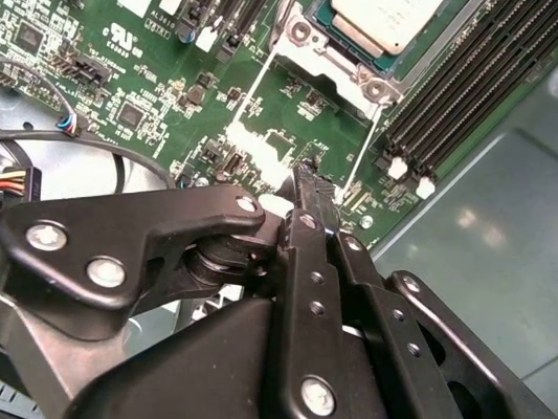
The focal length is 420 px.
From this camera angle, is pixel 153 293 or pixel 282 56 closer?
pixel 153 293

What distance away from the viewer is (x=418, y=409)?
0.227 feet

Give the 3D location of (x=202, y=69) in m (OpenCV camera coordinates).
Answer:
(-0.038, -0.070, 0.209)

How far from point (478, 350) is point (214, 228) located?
73 millimetres

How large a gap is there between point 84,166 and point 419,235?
203 mm

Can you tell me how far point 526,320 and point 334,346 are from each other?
0.369 ft

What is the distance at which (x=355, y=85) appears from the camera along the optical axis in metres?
0.204

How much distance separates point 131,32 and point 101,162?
84 millimetres

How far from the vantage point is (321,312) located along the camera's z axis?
0.084 m

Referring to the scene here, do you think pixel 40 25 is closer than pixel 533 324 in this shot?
No

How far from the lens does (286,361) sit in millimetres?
67

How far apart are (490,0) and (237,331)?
196 mm

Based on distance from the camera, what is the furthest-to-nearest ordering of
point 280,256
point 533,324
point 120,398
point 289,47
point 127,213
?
point 289,47 → point 533,324 → point 280,256 → point 127,213 → point 120,398

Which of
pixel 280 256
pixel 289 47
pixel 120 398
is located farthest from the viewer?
pixel 289 47

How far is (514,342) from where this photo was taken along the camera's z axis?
0.496 ft

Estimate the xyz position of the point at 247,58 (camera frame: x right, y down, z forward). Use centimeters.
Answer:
(-1.6, -7.5, 20.6)

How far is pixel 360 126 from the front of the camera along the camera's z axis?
0.223 meters

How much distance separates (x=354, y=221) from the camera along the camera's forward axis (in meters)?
0.253

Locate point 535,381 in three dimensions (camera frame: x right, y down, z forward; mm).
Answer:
(89, 60, 141)

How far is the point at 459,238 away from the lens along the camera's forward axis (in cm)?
20.6

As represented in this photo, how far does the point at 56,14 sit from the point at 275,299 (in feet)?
0.610

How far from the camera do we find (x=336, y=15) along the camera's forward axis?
0.620ft

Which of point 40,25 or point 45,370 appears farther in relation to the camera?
point 40,25
